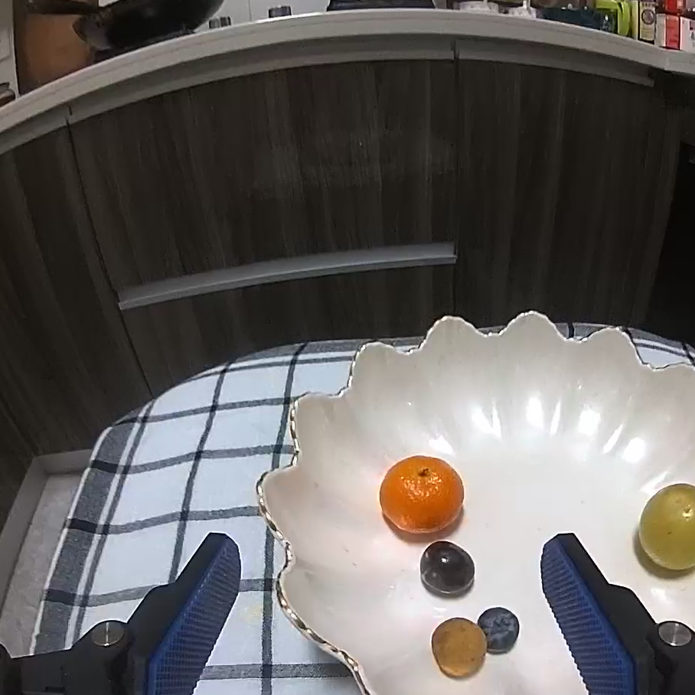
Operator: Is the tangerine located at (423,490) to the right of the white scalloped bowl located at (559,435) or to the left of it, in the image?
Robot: left
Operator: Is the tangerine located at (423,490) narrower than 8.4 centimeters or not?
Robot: yes
